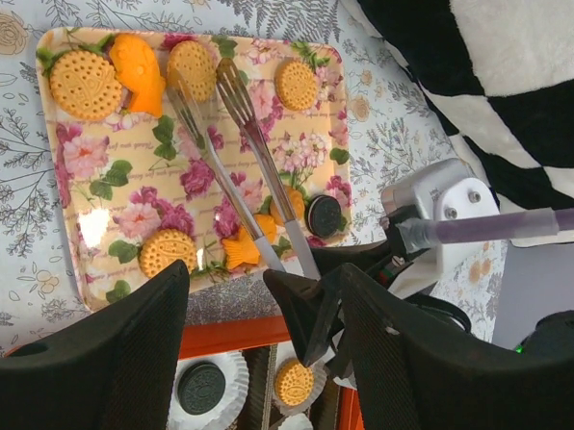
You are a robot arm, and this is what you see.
Query: Need depth of point (371, 371) from the camera. I need it in meters. Tell me briefly.
Result: About 0.107 m.
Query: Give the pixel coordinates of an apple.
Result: No apple in view, so I can't say.
Query: What depth does the camera see point (67, 376) at? I need it in meters. Answer in a sentence.
Result: I'd estimate 0.060 m.
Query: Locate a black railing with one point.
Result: I can't spot any black railing.
Query: What's the straight distance from point (270, 374) over to the tan cookie at pixel (194, 67)? I need it in meters. Answer in a sentence.
Result: It's about 0.281 m.
